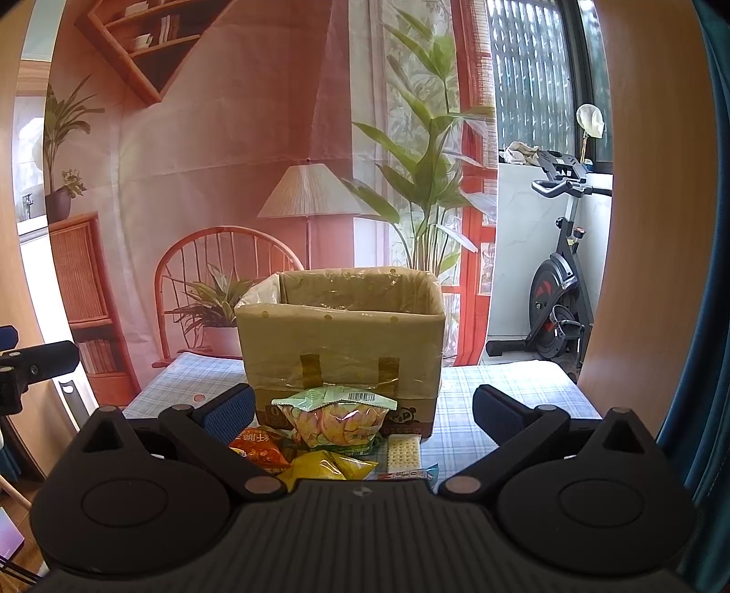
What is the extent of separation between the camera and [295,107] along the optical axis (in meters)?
0.660

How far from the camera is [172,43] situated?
53.2cm

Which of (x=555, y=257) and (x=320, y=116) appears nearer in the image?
(x=320, y=116)

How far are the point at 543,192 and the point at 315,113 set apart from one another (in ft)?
2.824

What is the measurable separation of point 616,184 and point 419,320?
473 millimetres

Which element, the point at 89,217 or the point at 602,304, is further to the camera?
the point at 89,217

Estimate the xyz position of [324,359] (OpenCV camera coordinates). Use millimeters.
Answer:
(-53, 77, 472)

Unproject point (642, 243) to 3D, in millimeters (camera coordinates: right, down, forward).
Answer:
(467, -103, 419)

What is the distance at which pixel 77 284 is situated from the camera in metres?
0.674

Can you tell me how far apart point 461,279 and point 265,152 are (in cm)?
57.9

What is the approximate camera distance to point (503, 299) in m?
1.770

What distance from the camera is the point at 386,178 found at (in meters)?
0.755

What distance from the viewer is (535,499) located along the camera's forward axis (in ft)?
0.157

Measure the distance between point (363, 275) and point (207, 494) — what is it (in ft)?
1.936

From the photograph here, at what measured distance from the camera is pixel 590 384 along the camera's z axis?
1.928 ft

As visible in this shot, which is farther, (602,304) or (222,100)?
(222,100)

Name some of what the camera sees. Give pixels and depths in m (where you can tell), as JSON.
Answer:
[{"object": "exercise bike", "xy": [563, 292], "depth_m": 1.235}, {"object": "checked tablecloth", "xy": [501, 383]}, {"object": "orange pack", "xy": [260, 449], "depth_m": 0.376}, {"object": "yellow pack", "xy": [331, 465], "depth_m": 0.378}, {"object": "open cardboard box", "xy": [340, 338], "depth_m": 0.456}, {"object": "printed room backdrop", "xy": [205, 137], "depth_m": 0.645}]

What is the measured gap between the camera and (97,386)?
774 mm
